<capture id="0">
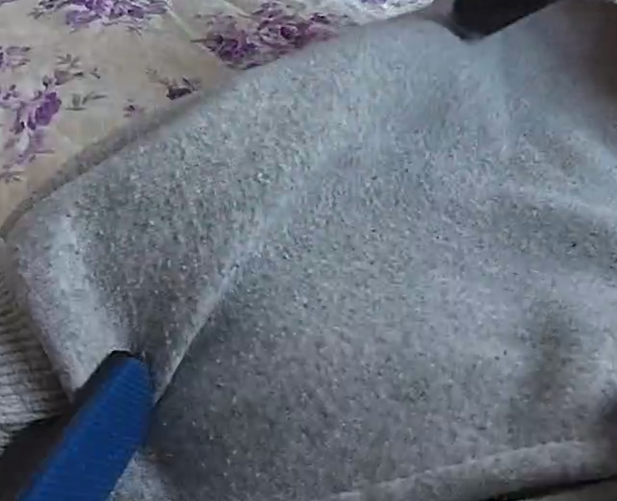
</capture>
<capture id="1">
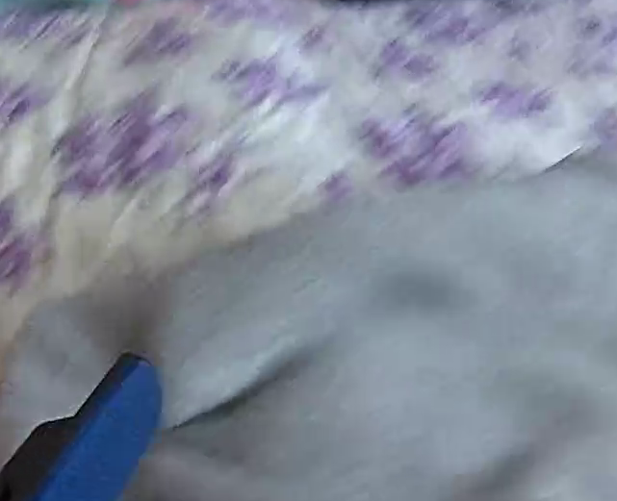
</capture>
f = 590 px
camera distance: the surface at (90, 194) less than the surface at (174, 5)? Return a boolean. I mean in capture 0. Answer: True
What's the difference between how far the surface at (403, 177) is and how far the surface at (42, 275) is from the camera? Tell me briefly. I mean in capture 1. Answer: Just about 2.7 in.
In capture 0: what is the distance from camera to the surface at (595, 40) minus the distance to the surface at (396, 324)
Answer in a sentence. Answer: It's 2.9 in farther away.
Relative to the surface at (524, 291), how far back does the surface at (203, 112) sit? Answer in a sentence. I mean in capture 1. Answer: I'd say 2.9 in.
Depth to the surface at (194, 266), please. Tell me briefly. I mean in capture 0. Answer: Roughly 4.5 in from the viewpoint.
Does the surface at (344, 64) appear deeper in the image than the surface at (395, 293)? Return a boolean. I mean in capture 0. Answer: True
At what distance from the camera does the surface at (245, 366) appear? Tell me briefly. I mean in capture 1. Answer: 6.4 in or so.
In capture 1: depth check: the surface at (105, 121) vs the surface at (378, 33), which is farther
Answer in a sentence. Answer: It would be the surface at (378, 33).
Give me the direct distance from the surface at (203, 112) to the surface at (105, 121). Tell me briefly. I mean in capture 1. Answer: Close to 2.0 in.
